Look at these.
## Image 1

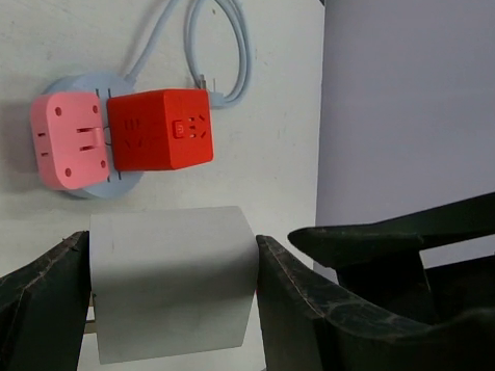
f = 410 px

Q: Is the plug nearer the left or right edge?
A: left
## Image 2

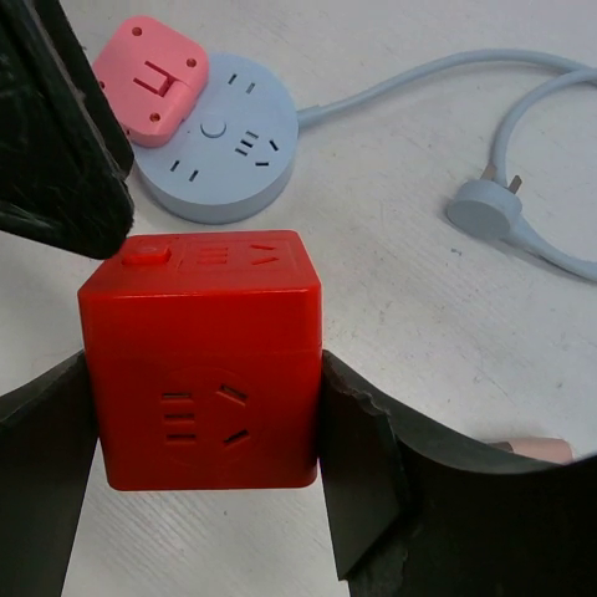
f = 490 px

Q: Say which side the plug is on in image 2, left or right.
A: right
